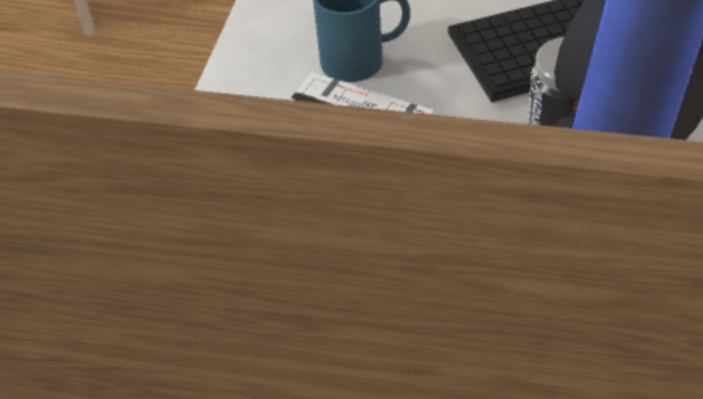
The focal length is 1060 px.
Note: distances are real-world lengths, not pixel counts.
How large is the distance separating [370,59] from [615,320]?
77.1cm

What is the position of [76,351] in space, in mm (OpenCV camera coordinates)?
(-135, 75, 542)

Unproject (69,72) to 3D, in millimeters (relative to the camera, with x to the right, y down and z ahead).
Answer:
(-641, -291, 2492)

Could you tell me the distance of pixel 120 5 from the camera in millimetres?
2652

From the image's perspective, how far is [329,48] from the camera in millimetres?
1163

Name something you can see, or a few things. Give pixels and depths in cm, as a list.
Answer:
- mug (356,31): 113.9 cm

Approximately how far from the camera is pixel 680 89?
0.773m

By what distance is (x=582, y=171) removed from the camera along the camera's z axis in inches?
14.86

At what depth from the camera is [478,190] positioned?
39.6 cm

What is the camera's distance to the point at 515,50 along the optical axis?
1185 millimetres

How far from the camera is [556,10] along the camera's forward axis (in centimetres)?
123.0

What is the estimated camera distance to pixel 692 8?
2.375ft
